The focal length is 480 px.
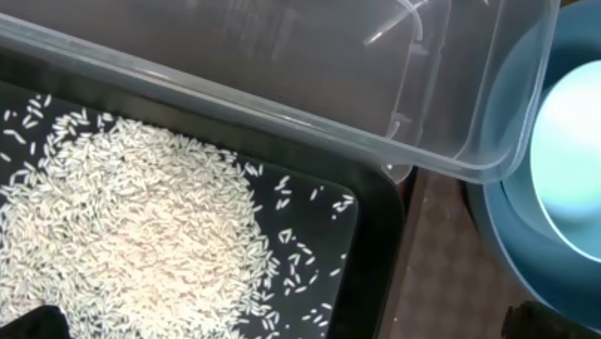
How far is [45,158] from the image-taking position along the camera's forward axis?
0.253 meters

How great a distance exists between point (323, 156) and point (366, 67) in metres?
0.064

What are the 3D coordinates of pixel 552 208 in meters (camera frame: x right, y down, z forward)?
(0.167, 0.026, 0.326)

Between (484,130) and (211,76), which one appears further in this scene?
(211,76)

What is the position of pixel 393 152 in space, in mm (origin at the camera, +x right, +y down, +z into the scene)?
(37, -7, 195)

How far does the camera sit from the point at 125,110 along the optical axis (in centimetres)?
26.3

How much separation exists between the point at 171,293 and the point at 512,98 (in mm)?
198

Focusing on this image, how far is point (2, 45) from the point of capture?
0.781 ft

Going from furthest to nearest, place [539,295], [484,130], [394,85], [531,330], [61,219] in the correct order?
[394,85] > [539,295] > [61,219] > [484,130] > [531,330]

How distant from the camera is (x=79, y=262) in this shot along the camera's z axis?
25.5cm

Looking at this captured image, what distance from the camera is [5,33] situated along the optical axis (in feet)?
0.528

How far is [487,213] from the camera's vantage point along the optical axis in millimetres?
257

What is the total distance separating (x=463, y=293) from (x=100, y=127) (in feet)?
0.797

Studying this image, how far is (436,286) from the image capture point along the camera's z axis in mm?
310

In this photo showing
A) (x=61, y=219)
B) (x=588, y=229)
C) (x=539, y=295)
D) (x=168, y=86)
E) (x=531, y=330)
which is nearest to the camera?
(x=531, y=330)

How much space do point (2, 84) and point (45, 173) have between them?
0.053 metres

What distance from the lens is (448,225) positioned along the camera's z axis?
313 mm

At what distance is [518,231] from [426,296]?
7.1cm

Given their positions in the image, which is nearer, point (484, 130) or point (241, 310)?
point (484, 130)

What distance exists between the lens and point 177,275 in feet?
0.868

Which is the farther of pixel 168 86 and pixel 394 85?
pixel 394 85

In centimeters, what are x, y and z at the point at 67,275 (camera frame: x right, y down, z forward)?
(-12.4, 5.6, 25.3)

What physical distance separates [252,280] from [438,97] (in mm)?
154
